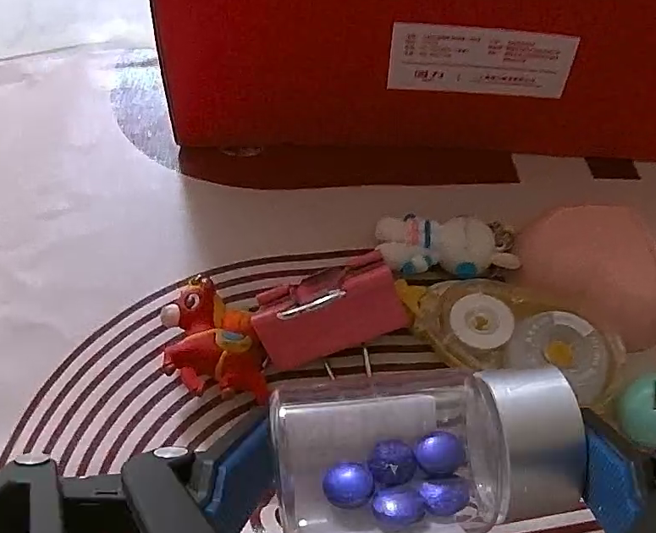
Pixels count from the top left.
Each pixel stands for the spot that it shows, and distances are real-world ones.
From the spot at pixel [634, 113] to the spot at pixel [328, 123] it is 15 cm.
The range from the camera to the spot at pixel [328, 123] is 29 cm.
The vector from the spot at pixel [142, 287] to the spot at pixel [467, 519] has a length of 17 cm.
The spot at pixel [587, 189] sits 28 cm from the camera.
From the viewpoint of this photo, the spot at pixel [277, 105] is 28 cm away.
